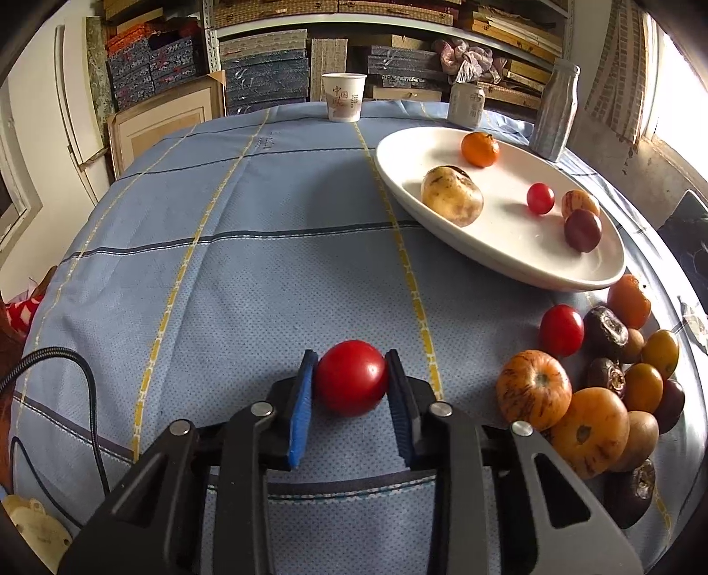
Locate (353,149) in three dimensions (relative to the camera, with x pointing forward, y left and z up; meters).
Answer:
(0.299, -0.004, 0.173)

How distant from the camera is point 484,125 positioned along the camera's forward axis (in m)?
0.446

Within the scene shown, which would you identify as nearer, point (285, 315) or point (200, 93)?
point (285, 315)

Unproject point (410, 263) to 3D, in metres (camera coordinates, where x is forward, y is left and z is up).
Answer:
(0.175, -0.040, 0.018)

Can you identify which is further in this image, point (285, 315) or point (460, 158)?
point (460, 158)

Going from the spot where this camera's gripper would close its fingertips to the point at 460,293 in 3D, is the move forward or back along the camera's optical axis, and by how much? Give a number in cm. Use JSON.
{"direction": "forward", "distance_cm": 2.9}

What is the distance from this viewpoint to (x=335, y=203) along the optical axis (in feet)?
0.713

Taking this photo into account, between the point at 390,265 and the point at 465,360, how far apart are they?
0.077 meters

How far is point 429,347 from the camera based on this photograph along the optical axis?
0.137 metres

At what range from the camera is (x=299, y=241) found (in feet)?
0.615

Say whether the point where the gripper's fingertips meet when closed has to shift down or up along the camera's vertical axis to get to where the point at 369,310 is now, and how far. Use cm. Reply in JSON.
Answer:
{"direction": "up", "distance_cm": 2.4}

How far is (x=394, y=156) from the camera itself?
225mm

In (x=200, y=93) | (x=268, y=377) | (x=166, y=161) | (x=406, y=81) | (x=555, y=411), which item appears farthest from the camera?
(x=406, y=81)

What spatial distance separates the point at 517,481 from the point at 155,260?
245 millimetres

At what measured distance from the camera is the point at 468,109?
370mm

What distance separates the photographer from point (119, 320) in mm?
137

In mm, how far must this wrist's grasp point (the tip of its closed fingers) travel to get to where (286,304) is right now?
51

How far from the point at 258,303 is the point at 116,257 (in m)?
0.161

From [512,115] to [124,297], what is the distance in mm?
1640

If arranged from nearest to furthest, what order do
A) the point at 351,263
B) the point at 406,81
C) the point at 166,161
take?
the point at 351,263
the point at 166,161
the point at 406,81

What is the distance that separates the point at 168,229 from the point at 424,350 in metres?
0.225

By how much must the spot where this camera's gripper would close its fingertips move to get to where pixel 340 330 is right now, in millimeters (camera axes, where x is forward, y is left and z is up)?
(13, 5, 14)

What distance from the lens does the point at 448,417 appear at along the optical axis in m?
0.072

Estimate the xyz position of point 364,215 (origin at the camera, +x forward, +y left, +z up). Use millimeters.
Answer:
(207, -12, 60)

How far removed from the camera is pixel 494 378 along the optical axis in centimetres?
12.4

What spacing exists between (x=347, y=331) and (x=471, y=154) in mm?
251

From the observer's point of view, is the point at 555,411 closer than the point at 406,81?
Yes
